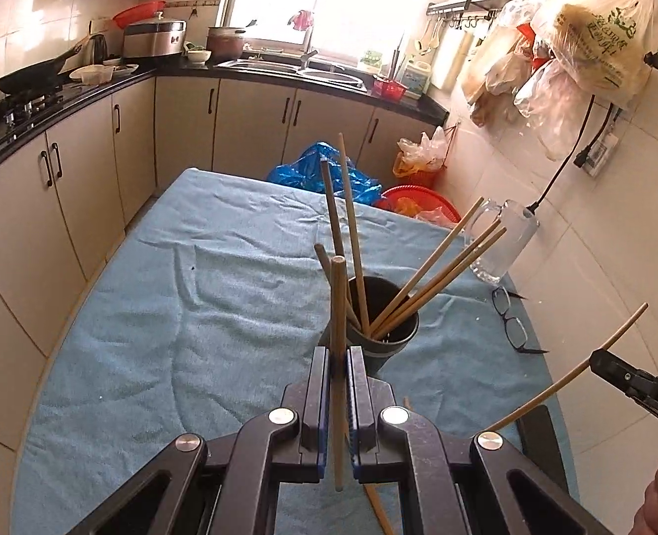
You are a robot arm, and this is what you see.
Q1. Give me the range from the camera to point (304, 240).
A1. 48 cm

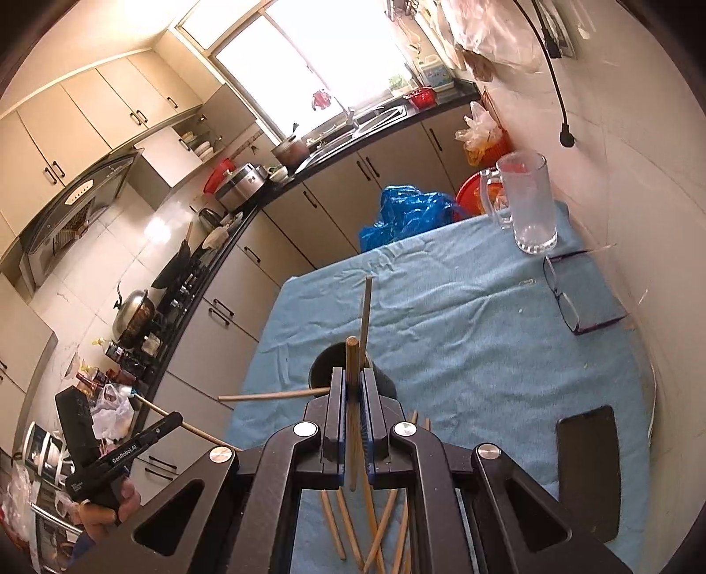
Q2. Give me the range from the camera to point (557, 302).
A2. 29 cm

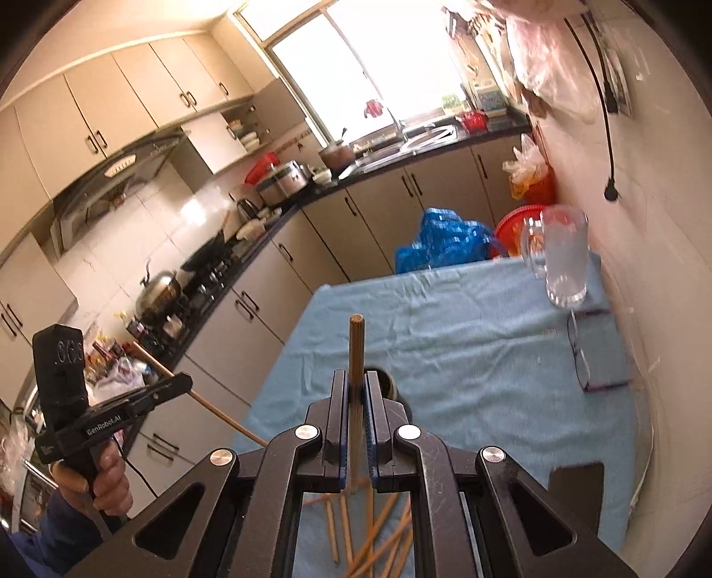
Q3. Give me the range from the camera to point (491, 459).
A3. 6 cm

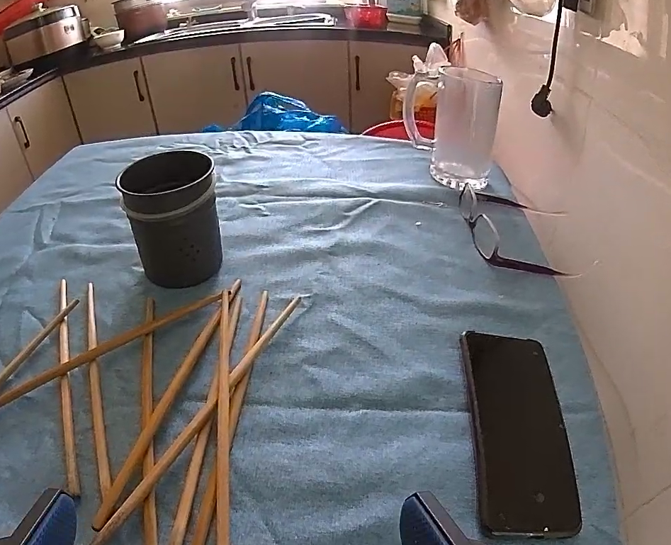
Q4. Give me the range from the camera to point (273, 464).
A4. 24 cm

